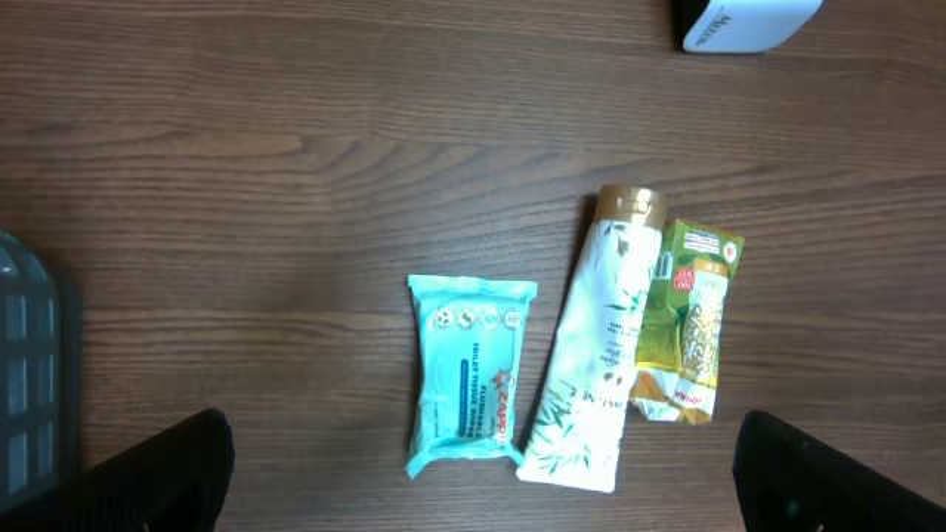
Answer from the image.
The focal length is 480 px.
How far must the end effector move forward until its tips are level with the packet near [470, 311]? A rough figure will do. ~202 millimeters
Side offset from my fingertips to the packet near [470, 311]? A rough figure will do. Left 3 millimeters
